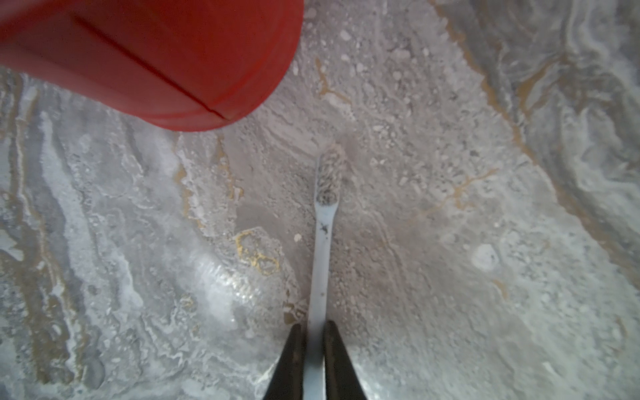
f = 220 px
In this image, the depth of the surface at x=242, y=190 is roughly 92 mm.
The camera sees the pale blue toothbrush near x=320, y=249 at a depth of 91 mm.
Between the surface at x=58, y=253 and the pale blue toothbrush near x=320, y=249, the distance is 115 mm.
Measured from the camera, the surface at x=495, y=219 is 89 mm away.
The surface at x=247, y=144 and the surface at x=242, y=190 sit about 18 mm from each other.
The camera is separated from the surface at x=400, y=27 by 84 mm.
